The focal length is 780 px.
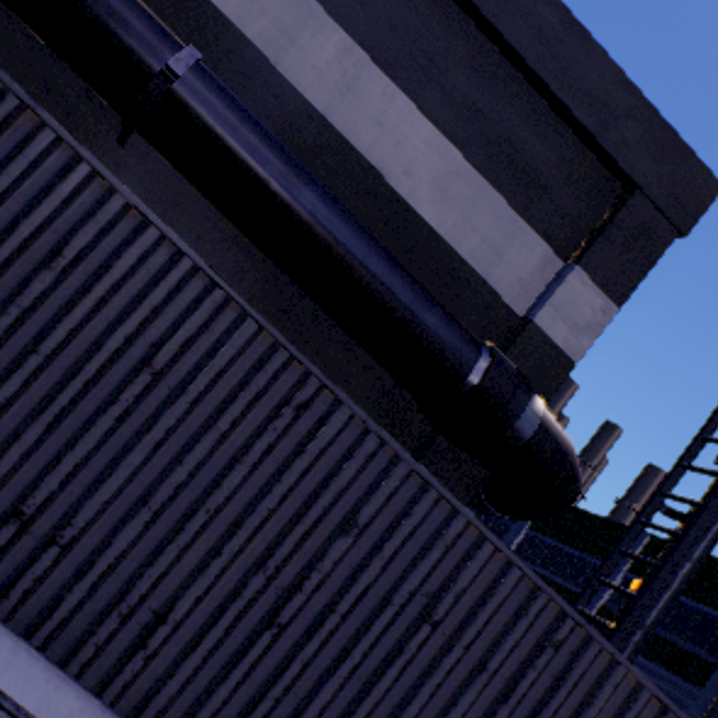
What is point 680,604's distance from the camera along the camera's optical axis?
38.8 metres

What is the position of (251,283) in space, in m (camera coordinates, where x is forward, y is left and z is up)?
(9.68, 1.39, 0.96)

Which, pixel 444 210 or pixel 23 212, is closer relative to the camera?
pixel 23 212

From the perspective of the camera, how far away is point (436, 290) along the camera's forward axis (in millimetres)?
10694

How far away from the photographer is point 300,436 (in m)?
5.04

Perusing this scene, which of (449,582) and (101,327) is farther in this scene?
(449,582)

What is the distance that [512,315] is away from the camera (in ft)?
36.6

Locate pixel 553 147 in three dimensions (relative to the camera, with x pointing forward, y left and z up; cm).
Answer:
(1127, -259, 296)

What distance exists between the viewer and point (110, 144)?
29.2 ft

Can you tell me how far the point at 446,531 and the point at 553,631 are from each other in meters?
1.10

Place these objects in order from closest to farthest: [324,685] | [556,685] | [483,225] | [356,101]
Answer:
[324,685], [556,685], [356,101], [483,225]

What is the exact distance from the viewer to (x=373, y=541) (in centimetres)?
528

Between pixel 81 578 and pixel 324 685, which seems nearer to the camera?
pixel 81 578

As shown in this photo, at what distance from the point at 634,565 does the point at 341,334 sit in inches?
1416

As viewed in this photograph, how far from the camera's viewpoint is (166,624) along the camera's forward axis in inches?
186

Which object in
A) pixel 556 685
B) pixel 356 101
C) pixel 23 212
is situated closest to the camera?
pixel 23 212

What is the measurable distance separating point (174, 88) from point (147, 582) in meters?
5.18

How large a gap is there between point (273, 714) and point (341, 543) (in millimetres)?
1156

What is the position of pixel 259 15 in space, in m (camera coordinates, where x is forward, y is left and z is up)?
(9.53, 1.29, 4.34)

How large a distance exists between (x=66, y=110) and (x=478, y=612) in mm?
7010

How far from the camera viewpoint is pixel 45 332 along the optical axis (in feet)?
14.3

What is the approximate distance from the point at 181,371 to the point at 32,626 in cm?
174

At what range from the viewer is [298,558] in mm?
5080
